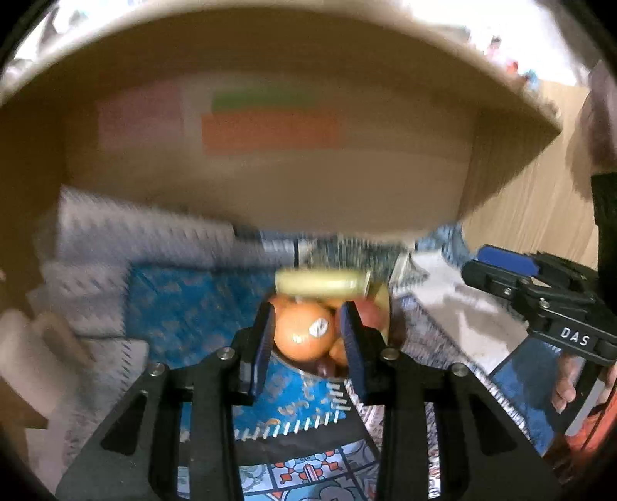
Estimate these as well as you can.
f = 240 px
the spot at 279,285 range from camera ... 11 inches
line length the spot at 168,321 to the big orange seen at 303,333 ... 7 inches
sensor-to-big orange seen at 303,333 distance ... 9 inches
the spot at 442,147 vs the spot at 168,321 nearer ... the spot at 168,321
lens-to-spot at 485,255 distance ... 6 inches
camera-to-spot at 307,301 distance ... 10 inches
